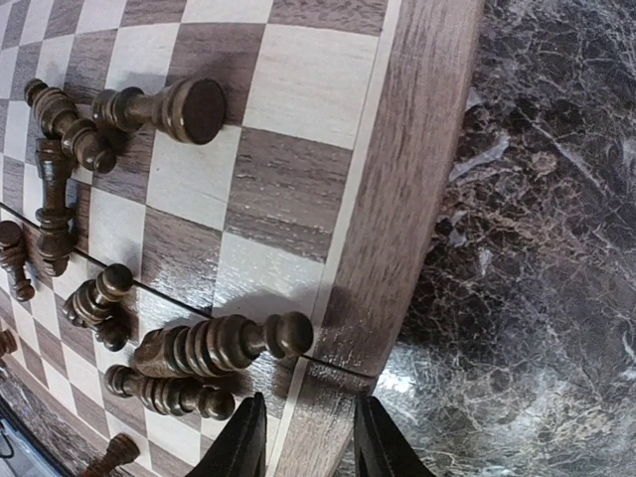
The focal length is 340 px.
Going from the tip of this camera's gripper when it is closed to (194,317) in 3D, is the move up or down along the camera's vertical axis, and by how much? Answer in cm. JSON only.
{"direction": "up", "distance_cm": 2.6}

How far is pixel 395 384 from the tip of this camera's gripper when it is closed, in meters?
0.039

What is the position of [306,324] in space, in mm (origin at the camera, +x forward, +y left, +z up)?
(83, 0, -21)

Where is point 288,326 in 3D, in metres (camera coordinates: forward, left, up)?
(0.080, 0.005, -0.021)

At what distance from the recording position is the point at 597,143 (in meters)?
0.078

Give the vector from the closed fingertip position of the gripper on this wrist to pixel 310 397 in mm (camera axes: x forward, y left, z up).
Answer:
(4, 0, 3)

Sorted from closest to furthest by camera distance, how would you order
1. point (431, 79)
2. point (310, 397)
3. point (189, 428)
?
point (431, 79), point (310, 397), point (189, 428)

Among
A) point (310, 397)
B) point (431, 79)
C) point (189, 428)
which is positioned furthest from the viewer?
point (189, 428)

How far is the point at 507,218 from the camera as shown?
9.4 centimetres

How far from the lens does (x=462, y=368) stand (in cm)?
10.7

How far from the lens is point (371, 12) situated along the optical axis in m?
0.070

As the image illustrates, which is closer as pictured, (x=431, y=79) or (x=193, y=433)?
(x=431, y=79)

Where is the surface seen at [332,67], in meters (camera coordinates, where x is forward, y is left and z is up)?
(0.076, -0.006, 0.042)

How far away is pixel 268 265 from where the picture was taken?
9.2 cm

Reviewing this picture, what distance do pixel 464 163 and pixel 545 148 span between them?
28 mm

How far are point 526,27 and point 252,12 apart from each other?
0.084m

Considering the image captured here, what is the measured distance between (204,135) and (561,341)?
0.133 m

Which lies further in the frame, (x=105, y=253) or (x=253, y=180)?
(x=105, y=253)

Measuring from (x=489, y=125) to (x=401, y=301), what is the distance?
59 millimetres

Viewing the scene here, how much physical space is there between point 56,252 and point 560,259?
0.592 feet

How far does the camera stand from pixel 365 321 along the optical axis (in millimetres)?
87

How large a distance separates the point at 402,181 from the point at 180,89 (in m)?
0.058

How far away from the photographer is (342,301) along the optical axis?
88 mm

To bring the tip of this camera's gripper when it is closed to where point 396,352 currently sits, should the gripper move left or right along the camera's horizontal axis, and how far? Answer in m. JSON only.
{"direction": "right", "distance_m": 0.031}

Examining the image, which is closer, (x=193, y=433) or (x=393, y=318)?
(x=393, y=318)

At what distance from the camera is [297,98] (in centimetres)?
8.1

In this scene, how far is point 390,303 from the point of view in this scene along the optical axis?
8.4cm
